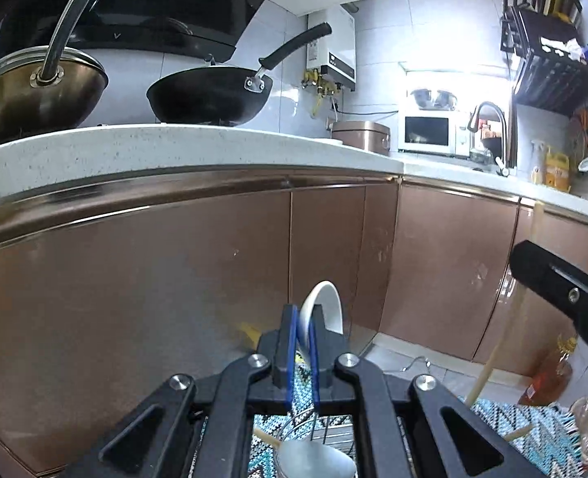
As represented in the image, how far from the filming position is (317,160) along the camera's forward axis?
1.349 ft

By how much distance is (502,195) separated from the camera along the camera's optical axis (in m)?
0.600

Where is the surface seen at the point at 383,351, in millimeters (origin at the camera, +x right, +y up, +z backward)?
(389, -492, -974)

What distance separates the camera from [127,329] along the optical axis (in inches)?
8.42

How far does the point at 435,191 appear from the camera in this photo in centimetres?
75.9

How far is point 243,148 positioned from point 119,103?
0.626 metres

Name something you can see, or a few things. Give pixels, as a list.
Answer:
- oil bottle (550,372)
- patterned mat (540,436)
- white ceramic spoon (324,303)

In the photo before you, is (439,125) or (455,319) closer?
(455,319)

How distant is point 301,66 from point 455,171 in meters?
0.939

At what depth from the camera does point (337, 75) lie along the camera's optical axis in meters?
1.129

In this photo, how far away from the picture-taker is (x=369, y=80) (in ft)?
4.221

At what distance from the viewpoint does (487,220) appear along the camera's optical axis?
25.67 inches

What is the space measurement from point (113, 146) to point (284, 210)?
0.262 meters

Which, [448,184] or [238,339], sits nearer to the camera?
[238,339]

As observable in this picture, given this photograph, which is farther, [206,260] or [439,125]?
[439,125]

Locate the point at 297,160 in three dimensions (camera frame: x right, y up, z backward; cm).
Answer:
(0.5, 11.9, -37.0)

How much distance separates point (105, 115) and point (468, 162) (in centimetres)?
156.2

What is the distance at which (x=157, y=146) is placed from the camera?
0.206 metres
